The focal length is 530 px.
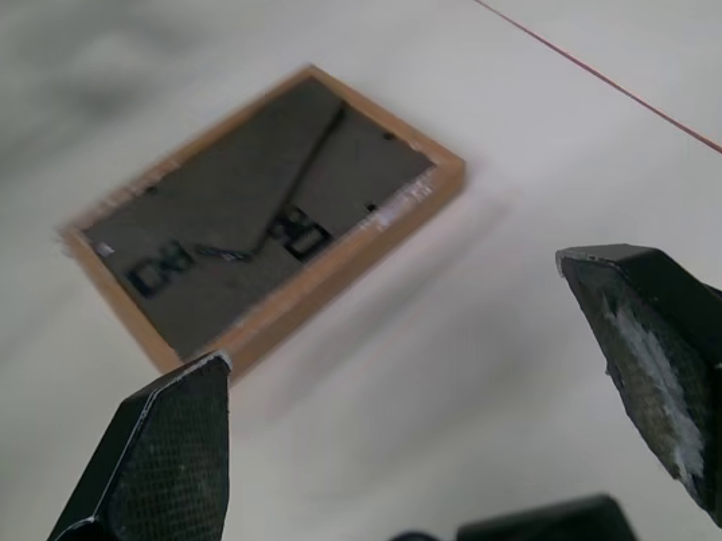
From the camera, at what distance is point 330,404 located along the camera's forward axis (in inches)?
7.87

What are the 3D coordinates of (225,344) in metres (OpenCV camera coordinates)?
(-0.054, 0.029, 0.207)

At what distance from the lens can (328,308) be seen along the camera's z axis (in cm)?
21.8

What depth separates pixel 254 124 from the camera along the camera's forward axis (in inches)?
10.45

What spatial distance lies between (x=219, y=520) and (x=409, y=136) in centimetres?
20.2

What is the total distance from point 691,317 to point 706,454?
0.058ft

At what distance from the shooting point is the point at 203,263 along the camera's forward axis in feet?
0.742

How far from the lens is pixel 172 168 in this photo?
256mm

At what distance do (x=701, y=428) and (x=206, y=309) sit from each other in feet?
0.600

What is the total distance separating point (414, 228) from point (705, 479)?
178 mm

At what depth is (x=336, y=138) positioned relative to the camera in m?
0.256

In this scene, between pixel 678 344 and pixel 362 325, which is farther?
pixel 362 325

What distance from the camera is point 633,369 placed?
0.082m

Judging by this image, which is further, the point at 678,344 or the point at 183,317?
the point at 183,317

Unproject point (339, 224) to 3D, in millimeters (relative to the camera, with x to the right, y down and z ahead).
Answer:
(-10, -20, 233)

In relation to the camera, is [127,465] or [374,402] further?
[374,402]

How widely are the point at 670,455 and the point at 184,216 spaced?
21.2cm

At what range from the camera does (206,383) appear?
0.312 feet

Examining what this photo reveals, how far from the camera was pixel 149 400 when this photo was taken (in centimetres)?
7.7

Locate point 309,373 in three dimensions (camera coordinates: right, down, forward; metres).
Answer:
(-0.020, 0.040, 0.204)

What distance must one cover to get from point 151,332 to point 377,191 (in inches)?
4.48
